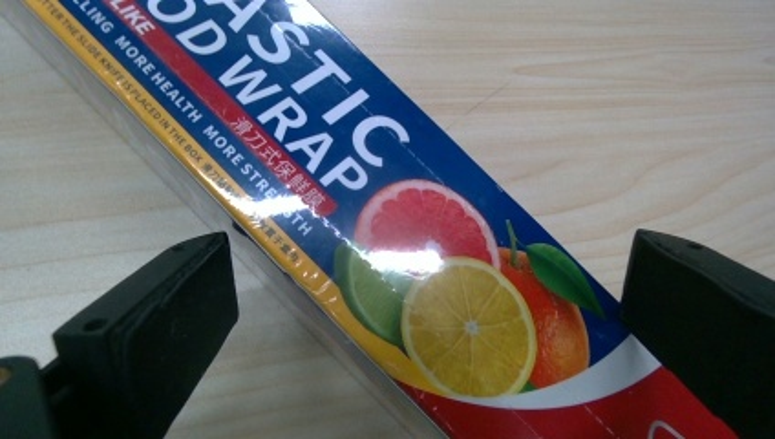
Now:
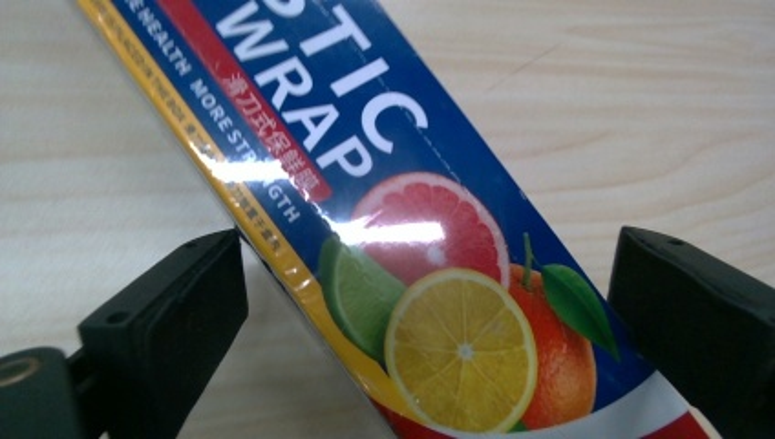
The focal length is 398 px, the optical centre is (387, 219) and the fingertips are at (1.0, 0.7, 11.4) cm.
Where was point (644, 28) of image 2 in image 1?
[583, 64]
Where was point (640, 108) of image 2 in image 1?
[588, 136]
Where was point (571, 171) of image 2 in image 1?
[530, 199]
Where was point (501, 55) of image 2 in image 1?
[454, 98]
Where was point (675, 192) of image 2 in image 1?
[630, 211]
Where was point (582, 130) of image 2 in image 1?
[536, 160]
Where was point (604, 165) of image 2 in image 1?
[560, 191]
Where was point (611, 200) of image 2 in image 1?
[571, 223]
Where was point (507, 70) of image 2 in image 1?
[461, 110]
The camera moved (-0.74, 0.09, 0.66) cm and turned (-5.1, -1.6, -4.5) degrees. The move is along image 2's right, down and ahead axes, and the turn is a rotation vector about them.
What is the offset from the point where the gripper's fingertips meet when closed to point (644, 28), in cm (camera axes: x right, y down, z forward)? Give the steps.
Same point in image 1: (583, 64)
Lens distortion: small
Without the rotation = (583, 64) rotated by (5.1, 1.6, 4.5) degrees = (619, 36)
Disparity in x = 619 − 644 = -25 px
Pixels from centre = 619 − 387 = 232 px
Depth = (focal length × move right − pixels from centre × move ahead) / disparity = (398 × (-0.74) − 232 × 0.66) / (-25) = (-294.52 − 153.12) / (-25) = -447.64 / (-25) = 17.9 cm
Right of the camera ≈ 11.7 cm
Down from the camera ≈ -8.7 cm
From the fingertips = (right, down, depth) − fingertips = (11.7, -8.7, 17.9) − (1.0, 0.7, 11.4) = (10.7, -9.4, 6.5) cm
Would closing now pinch that exact spot? no
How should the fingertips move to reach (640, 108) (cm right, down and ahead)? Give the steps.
Same point in image 1: (588, 136)
Lens distortion: small
Without the rotation = (588, 136) rotated by (5.1, 1.6, 4.5) degrees = (614, 114)
Disparity in x = 614 − 640 = -26 px
Pixels from centre = 614 − 387 = 227 px
Depth = (focal length × move right − pixels from centre × move ahead) / disparity = (398 × (-0.74) − 227 × 0.66) / (-26) = (-294.52 − 149.82) / (-26) = -444.34 / (-26) = 17.1 cm
Right of the camera = (x − centre x) × depth / focal length = (640 − 387) × 17.1 / 398 = 10.9 cm
Down from the camera = (y − centre y) × depth / focal length = (108 − 219) × 17.1 / 398 = -4.8 cm
From the fingertips = (right, down, depth) − fingertips = (10.9, -4.8, 17.1) − (1.0, 0.7, 11.4) = (9.9, -5.5, 5.7) cm
Would closing now pinch that exact spot? no
